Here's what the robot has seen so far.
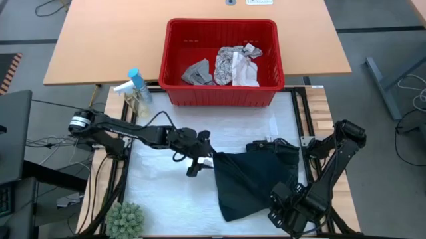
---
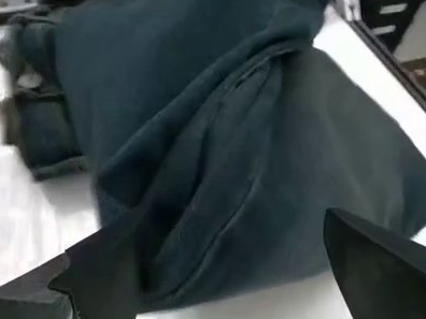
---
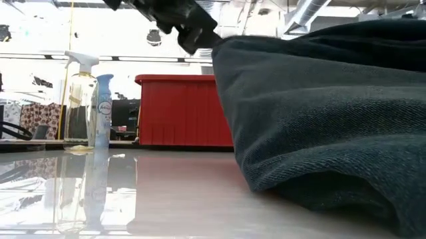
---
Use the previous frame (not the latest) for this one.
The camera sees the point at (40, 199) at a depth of 31.4 cm.
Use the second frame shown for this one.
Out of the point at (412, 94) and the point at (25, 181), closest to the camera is the point at (25, 181).
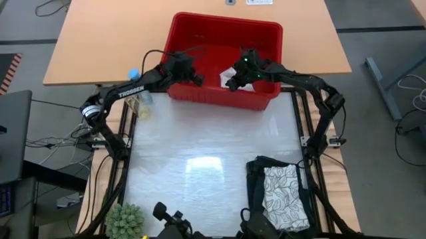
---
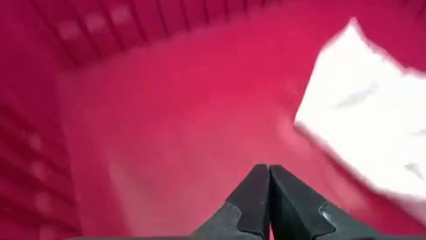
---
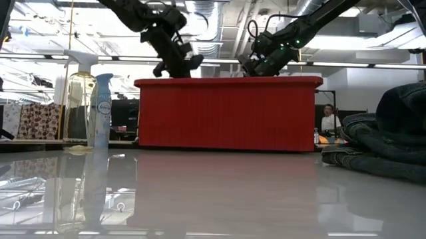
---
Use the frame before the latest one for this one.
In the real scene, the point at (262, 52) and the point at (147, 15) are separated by 13.4 cm, point to point.
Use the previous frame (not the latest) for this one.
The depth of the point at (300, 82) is 31.8 cm.
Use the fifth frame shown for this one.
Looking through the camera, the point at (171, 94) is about 31.5 cm away.
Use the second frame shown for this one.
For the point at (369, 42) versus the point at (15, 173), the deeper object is the point at (369, 42).
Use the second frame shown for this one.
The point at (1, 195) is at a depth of 31.4 cm.
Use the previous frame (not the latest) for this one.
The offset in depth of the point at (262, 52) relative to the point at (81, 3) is 5.5 cm.
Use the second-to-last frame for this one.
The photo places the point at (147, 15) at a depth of 31.5 cm.
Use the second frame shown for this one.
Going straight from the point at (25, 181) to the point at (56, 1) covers 27.3 cm.
